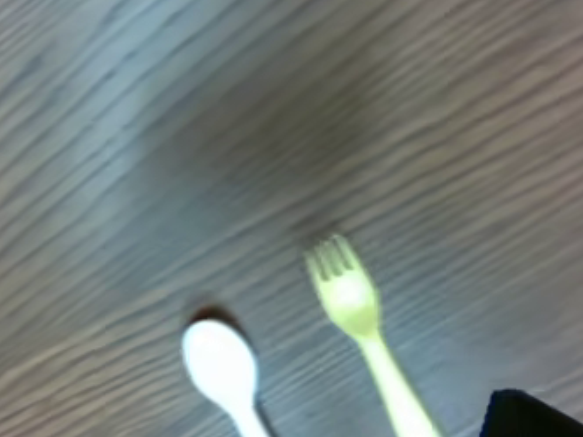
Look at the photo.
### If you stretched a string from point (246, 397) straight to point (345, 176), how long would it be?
About 12.5 centimetres apart.

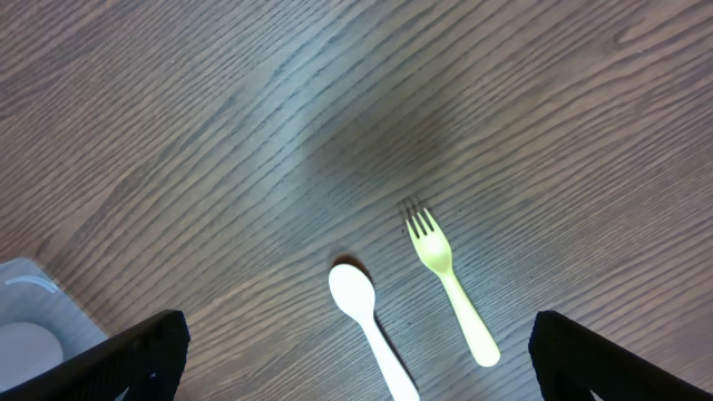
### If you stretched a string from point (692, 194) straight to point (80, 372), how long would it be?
About 37.6 centimetres apart.

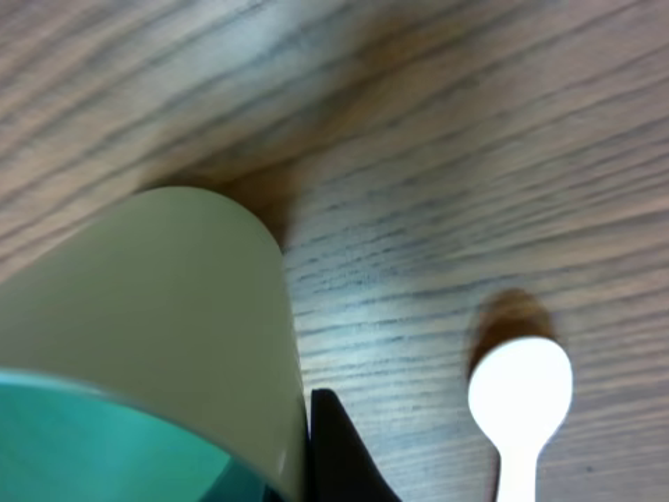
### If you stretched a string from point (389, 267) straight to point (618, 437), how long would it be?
About 11.3 centimetres apart.

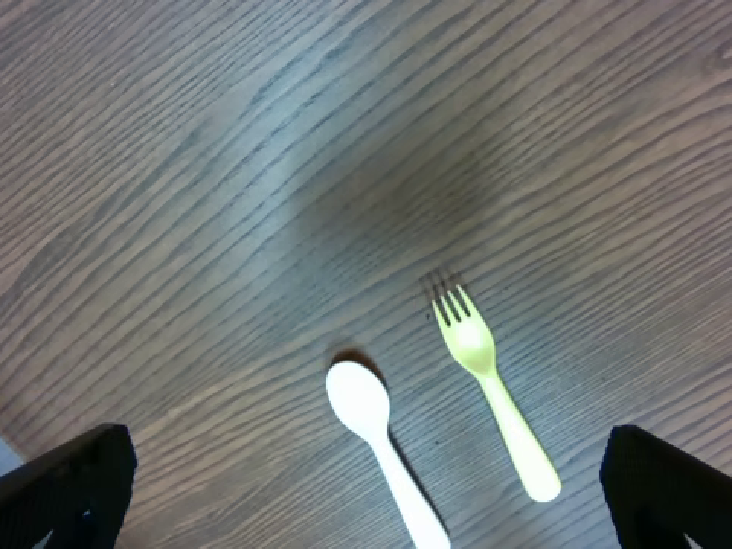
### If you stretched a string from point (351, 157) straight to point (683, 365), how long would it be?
About 23.1 centimetres apart.

